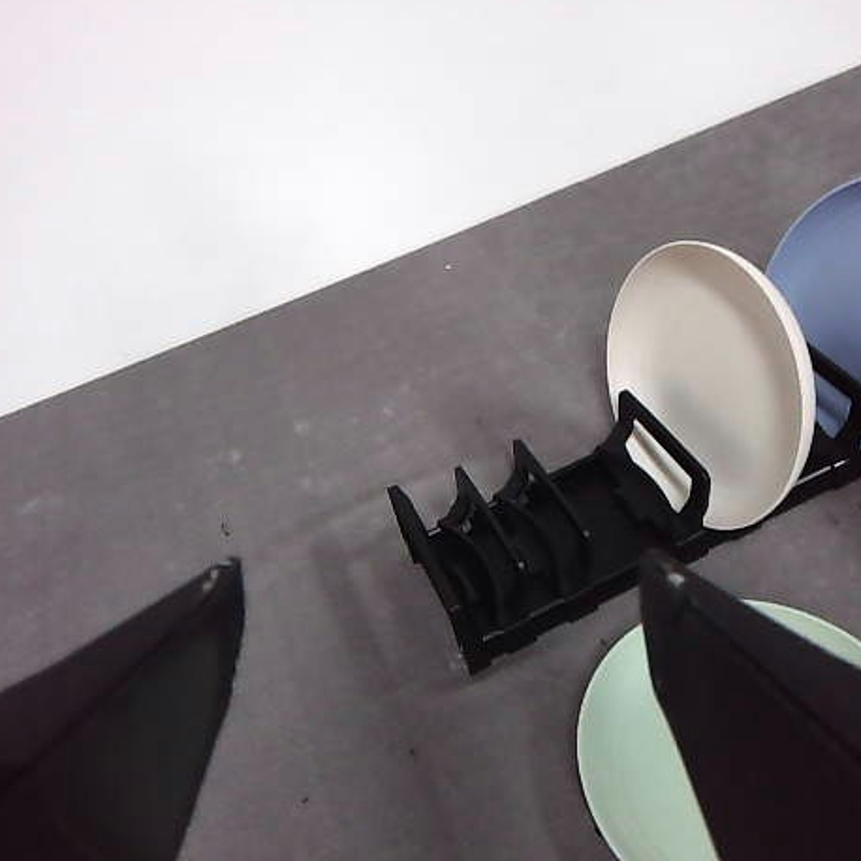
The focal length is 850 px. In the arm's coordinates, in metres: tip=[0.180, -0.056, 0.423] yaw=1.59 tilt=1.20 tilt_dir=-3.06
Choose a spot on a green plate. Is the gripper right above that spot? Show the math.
Green plate: pixel (636, 758)
Going straight down, the gripper lands: below the picture
Error right in the picture ≈ 0.045 m
Error up in the picture ≈ 0.166 m
Picture right, in the arm's axes = (cos(yaw), sin(yaw)) = (cos(1.59), sin(1.59)) = (-0.019, 1.000)
Picture up, in the arm's axes = (-sin(yaw), cos(yaw)) = (-1.000, -0.019)
Move = error right · picture right + error up · picture up = 0.045 · (-0.019, 1.000) + 0.166 · (-1.000, -0.019) = (-0.167, 0.042) m
Target = tip + move = (0.180, -0.056) + (-0.167, 0.042) = (0.013, -0.014) m
Length of the move = √((-0.167)² + 0.042²) = 0.172 m
Lined up (within 0.02 m)? 0.172 ≥ 0.02, so no
